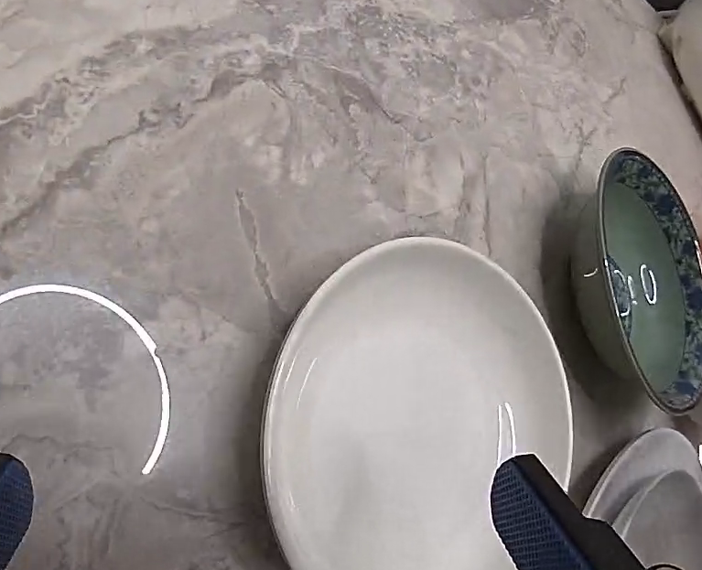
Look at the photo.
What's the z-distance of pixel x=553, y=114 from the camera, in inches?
14.0 in.
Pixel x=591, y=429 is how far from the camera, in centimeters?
I'd say 30.2 cm.
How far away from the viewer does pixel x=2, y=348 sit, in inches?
It's about 6.0 in away.
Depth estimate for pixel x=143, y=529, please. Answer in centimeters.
Depth: 16.3 cm.
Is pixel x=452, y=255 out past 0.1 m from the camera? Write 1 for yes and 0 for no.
1
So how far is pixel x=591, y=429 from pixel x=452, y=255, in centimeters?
It comes to 15.5 cm.
